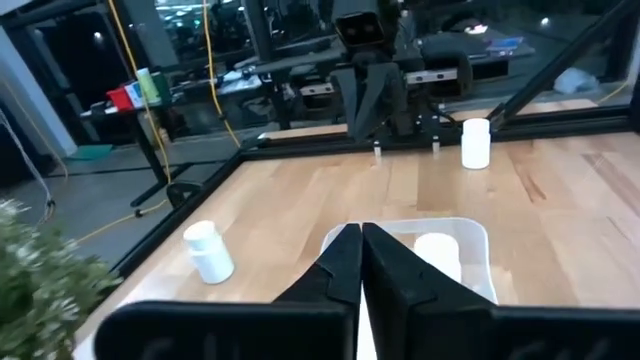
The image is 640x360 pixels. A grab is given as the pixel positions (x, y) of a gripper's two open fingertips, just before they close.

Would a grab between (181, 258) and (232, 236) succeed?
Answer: Yes

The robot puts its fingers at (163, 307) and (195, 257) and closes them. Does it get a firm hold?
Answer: No

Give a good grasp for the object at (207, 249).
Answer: [[183, 262], [231, 239]]

